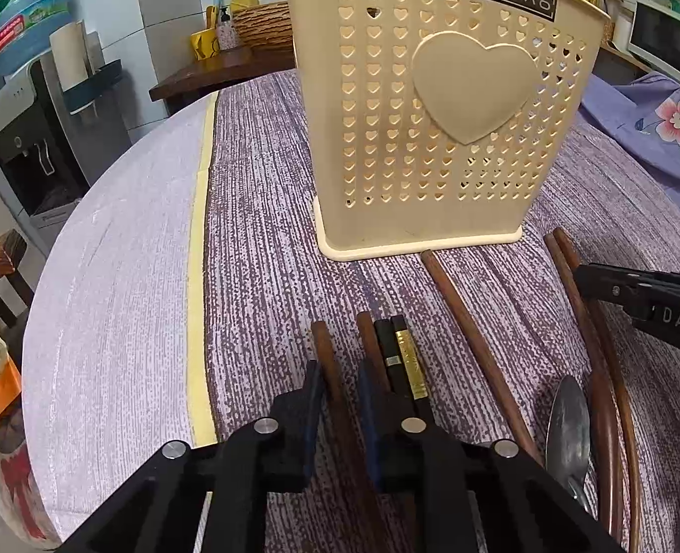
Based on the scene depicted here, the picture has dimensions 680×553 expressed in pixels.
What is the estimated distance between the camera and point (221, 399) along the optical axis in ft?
0.393

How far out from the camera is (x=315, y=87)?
3.59 inches

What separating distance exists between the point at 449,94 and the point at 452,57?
0.016 meters

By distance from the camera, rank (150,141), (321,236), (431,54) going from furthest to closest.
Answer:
(150,141), (321,236), (431,54)

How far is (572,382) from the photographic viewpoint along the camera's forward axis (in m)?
0.100

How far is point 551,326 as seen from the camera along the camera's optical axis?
0.132 metres

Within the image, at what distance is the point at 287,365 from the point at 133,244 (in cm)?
15.4

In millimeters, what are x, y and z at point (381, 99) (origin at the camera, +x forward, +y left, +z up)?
(96, -15, 64)

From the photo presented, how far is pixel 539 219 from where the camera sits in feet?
0.600

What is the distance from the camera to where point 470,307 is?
144 mm

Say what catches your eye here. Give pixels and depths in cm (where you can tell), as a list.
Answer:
- cream utensil holder (441, 131): 10.9 cm
- gold band (404, 354)
- counter (119, 304): 15.3 cm
- single long chopstick (471, 334): 13.3 cm
- spoon (567, 428): 9.0 cm

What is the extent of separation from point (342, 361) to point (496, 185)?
0.116m

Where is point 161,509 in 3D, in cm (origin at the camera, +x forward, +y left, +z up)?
(3.9, 3.6, -4.6)

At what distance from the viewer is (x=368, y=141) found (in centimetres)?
11.1

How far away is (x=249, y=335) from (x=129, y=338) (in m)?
0.076

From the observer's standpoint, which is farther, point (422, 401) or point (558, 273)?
point (558, 273)

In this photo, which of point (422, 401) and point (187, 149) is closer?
point (422, 401)

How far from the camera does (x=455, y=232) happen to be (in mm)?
163
